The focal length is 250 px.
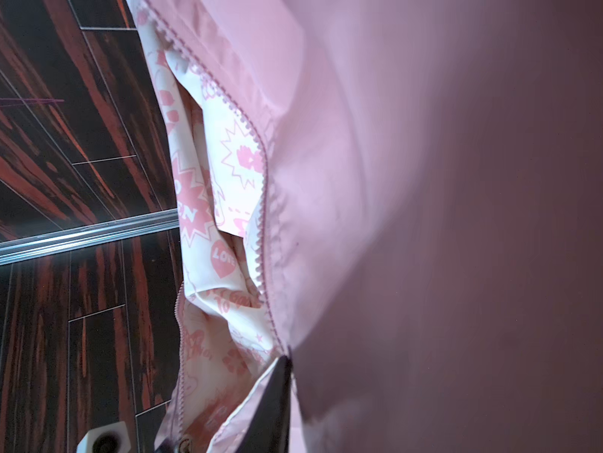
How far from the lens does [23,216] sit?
0.562 metres

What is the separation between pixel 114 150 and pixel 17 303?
41.2cm

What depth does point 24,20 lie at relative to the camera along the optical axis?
12.67 inches

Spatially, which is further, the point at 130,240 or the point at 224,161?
the point at 130,240

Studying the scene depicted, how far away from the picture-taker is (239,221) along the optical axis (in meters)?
0.170

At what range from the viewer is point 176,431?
18.6cm

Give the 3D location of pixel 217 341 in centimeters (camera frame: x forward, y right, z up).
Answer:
(22.4, -7.3, -9.4)

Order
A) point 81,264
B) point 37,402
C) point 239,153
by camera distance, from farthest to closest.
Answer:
1. point 81,264
2. point 37,402
3. point 239,153

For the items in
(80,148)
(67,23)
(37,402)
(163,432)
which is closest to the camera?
(163,432)

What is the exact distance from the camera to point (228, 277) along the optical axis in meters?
0.196

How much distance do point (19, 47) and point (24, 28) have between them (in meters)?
0.027

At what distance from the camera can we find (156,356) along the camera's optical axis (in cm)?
59.2

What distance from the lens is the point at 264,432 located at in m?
0.063

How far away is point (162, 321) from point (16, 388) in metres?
0.265

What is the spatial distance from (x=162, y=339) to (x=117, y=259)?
238 mm

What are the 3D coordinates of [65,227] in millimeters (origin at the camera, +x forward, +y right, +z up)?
(634, -582, -1)

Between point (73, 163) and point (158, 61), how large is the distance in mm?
470

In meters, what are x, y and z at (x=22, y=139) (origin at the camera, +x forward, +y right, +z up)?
(0.429, -0.464, 0.136)

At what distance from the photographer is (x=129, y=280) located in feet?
2.153

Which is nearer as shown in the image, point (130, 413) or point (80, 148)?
point (80, 148)

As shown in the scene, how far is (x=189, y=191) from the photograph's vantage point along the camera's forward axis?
0.183 meters

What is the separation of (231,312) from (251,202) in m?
0.088

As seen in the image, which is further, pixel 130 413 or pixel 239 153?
pixel 130 413
